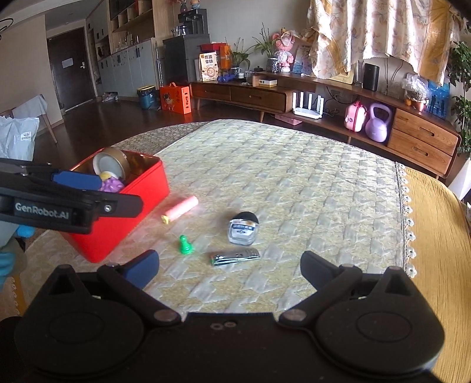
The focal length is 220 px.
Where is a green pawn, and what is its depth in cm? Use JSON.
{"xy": [185, 245], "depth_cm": 26.2}
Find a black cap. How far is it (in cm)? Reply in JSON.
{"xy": [245, 216], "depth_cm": 28.9}
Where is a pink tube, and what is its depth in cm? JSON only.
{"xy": [180, 210], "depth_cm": 31.1}
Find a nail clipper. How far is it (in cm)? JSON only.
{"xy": [235, 256], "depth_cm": 25.1}
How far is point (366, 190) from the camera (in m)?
0.34
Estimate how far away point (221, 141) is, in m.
0.50
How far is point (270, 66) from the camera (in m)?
1.63
